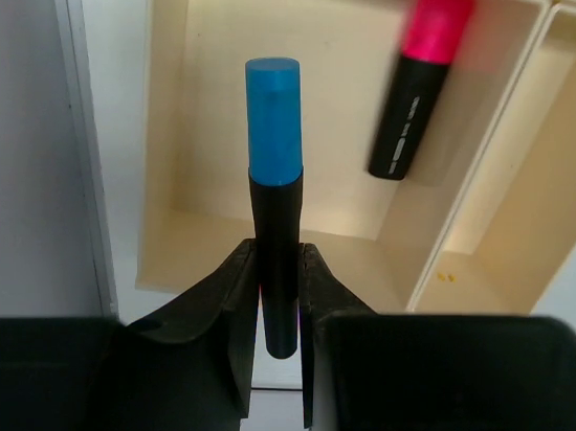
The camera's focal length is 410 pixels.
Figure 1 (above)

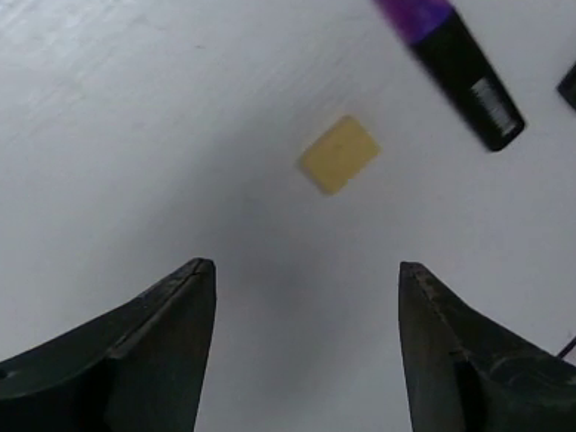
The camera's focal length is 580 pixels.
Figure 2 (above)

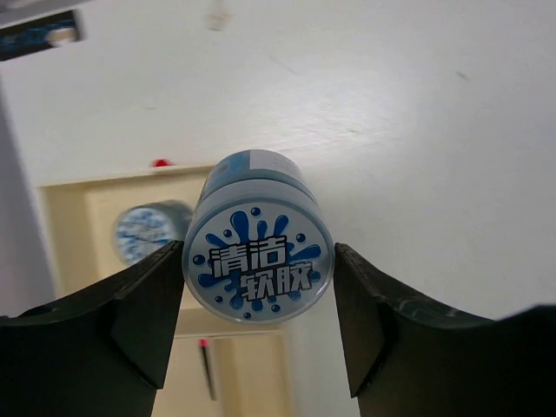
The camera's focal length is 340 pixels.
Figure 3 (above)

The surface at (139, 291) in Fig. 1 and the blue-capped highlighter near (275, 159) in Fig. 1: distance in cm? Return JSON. {"result_cm": 23.3}
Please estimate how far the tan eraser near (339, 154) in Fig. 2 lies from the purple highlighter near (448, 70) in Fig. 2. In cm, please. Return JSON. {"result_cm": 6.5}
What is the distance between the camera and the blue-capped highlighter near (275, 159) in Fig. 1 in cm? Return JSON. {"result_cm": 11.4}
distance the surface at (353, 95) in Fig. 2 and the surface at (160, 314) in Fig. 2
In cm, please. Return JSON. {"result_cm": 19.3}
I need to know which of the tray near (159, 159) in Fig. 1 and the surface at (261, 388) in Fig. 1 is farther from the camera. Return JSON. {"result": "surface at (261, 388) in Fig. 1"}
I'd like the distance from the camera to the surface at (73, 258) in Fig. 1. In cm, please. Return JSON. {"result_cm": 29.5}
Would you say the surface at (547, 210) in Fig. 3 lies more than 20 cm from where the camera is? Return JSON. {"result": true}
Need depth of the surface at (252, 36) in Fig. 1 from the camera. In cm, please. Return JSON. {"result_cm": 21.6}
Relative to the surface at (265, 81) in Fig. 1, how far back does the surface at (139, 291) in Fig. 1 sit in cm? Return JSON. {"result_cm": 20.6}
